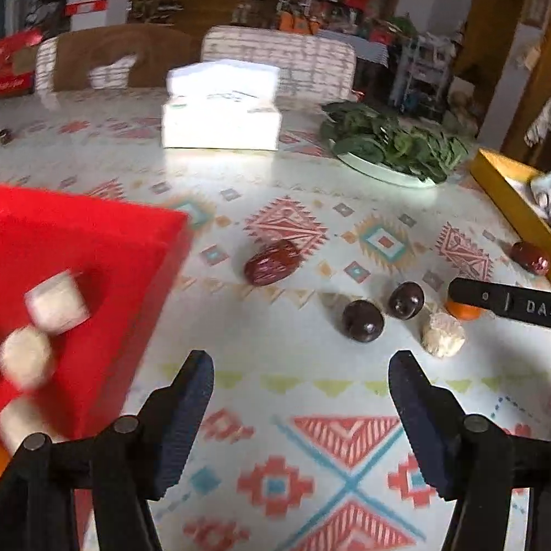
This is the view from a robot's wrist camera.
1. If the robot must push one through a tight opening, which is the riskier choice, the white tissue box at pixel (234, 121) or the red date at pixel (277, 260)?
the white tissue box
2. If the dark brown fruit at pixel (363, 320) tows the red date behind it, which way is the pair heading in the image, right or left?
right
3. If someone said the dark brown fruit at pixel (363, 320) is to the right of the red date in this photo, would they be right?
yes
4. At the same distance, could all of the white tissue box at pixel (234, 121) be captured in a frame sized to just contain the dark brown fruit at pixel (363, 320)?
no
